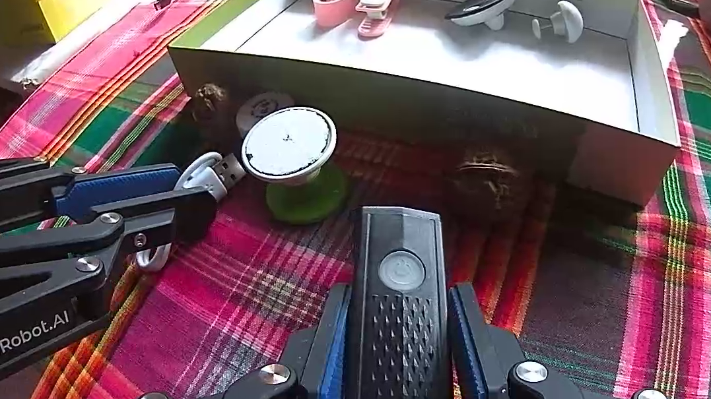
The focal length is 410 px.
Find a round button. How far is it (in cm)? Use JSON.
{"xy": [401, 271], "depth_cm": 11.1}
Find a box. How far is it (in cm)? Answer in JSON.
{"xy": [438, 90], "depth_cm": 14.4}
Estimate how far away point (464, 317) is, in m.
0.10
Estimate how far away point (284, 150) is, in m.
0.13
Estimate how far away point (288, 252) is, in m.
0.14
